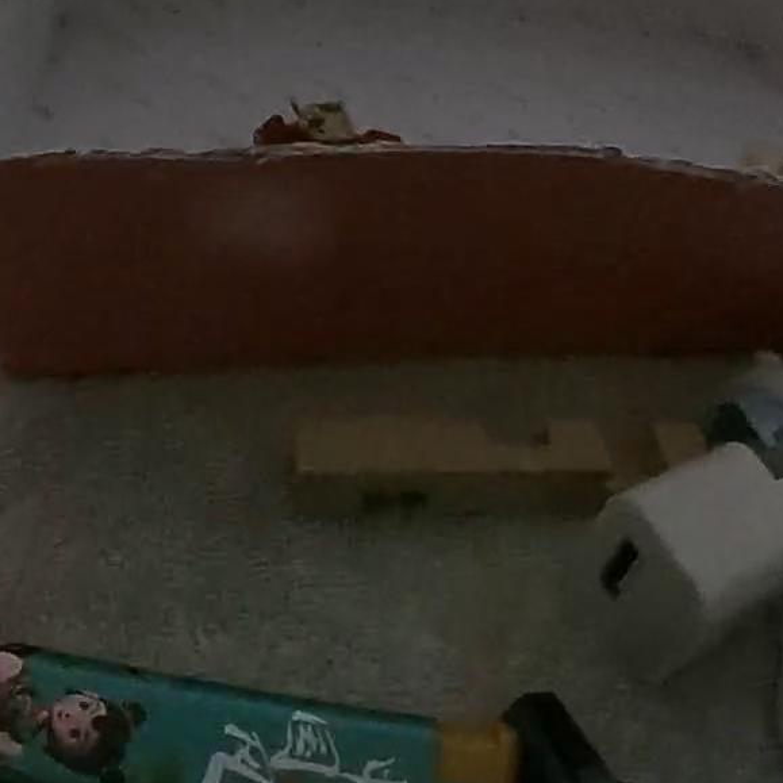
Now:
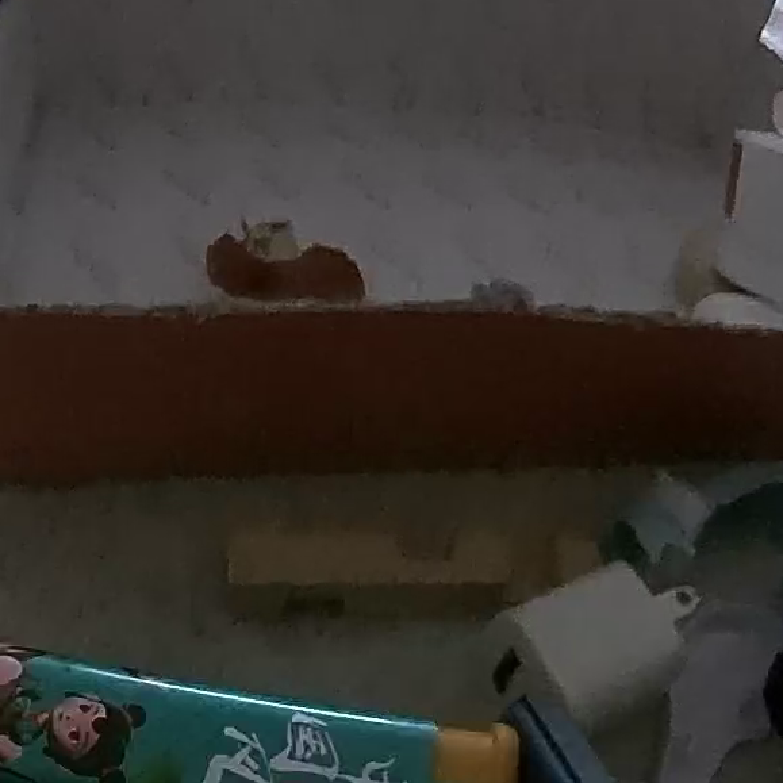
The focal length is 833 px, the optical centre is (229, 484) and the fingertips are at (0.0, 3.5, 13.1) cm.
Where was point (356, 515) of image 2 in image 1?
[432, 405]
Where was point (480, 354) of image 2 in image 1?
[560, 222]
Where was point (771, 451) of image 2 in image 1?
out of view
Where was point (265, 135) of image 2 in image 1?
[303, 39]
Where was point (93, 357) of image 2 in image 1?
[138, 216]
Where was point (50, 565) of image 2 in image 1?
[88, 474]
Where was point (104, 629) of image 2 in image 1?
[150, 542]
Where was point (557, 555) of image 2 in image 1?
[658, 440]
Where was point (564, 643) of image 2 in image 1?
[685, 530]
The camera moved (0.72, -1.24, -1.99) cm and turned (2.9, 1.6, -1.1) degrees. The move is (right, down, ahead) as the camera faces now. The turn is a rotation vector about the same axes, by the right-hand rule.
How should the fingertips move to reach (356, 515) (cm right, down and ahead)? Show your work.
In image 1: (432, 405)
Lens distortion: small
Corrected for the turn = (432, 405) rotated by (-2.9, -1.6, 1.1) degrees = (408, 451)
Parallax in y = 451 − 515 = -64 px
Pixels from centre = 451 − 484 = -33 px
Depth = (focal length × move down − pixels from centre × move ahead) ÷ parallax = (833 × (-1.24) − (-33) × (-1.99)) ÷ (-64) = (-1032.92 − 65.67) ÷ (-64) = -1098.59 ÷ (-64) = 17.2 cm
Right of the camera = (x − centre x) × depth ÷ focal length = (356 − 229) × 17.2 ÷ 833 = 2.6 cm
Down from the camera = (y − centre y) × depth ÷ focal length = (515 − 484) × 17.2 ÷ 833 = 0.6 cm
Offset = (right, down, depth) − fingertips = (2.6, 0.6, 17.2) − (0.0, 3.5, 13.1) = (2.6, -2.9, 4.1) cm
Is that point where the fingertips would close? no
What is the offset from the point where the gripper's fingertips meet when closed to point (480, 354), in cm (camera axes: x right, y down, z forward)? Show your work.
In image 1: (560, 222)
Lens distortion: too large to triangulate
Depth ≈ 14.8 cm
Right of the camera ≈ 4.7 cm
Down from the camera ≈ -2.4 cm
Offset = (right, down, depth) − fingertips = (4.7, -2.4, 14.8) − (0.0, 3.5, 13.1) = (4.7, -5.9, 1.7) cm
Is that point where the fingertips would close? no
